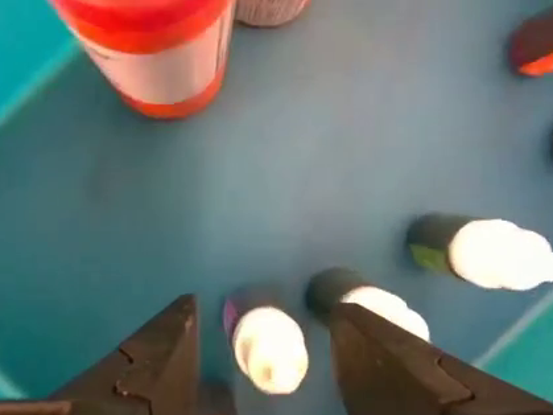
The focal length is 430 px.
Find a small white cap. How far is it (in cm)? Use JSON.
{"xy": [504, 257], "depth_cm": 10.3}
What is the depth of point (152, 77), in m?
0.09
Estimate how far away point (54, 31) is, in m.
0.12
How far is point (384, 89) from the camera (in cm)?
13.6
